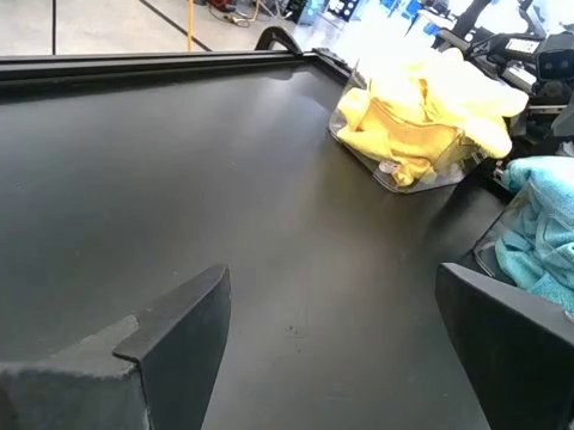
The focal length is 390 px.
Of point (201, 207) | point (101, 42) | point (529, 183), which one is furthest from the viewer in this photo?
point (101, 42)

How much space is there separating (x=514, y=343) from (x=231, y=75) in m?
0.535

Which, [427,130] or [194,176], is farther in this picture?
[427,130]

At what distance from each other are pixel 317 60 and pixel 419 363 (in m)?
0.611

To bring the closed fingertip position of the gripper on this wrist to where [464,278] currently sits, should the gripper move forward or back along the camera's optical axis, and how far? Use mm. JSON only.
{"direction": "back", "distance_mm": 20}

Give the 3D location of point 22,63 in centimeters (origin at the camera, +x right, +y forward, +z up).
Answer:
(-23.1, 34.2, 13.2)

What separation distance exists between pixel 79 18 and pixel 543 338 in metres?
2.836

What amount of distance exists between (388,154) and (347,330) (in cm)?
25.0

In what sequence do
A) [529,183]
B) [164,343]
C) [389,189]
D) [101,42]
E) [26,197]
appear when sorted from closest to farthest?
1. [164,343]
2. [26,197]
3. [529,183]
4. [389,189]
5. [101,42]

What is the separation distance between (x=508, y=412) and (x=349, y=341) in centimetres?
21.1

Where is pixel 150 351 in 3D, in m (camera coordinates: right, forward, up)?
(-0.022, 0.062, -0.022)

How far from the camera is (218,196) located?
33.7cm

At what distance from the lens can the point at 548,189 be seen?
15.42 inches

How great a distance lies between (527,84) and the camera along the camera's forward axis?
1.965 ft

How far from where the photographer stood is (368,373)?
0.264m

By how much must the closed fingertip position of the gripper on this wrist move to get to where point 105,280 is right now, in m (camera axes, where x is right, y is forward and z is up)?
(-0.120, 0.122, -0.018)

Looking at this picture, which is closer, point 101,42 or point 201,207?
point 201,207

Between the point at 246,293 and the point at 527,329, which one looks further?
the point at 246,293

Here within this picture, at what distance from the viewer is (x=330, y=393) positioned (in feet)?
0.787

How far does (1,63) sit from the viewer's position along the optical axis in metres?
0.333

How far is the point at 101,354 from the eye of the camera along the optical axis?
6.0 centimetres

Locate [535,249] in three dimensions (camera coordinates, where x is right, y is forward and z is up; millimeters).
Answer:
(265, 403, -36)

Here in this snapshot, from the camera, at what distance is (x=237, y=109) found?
1.556ft

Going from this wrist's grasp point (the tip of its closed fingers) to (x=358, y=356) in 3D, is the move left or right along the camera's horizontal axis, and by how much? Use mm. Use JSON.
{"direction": "right", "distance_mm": 37}

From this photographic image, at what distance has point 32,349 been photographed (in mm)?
187

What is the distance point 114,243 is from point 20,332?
0.076m

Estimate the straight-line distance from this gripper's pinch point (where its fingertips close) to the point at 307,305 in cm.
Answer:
18.3
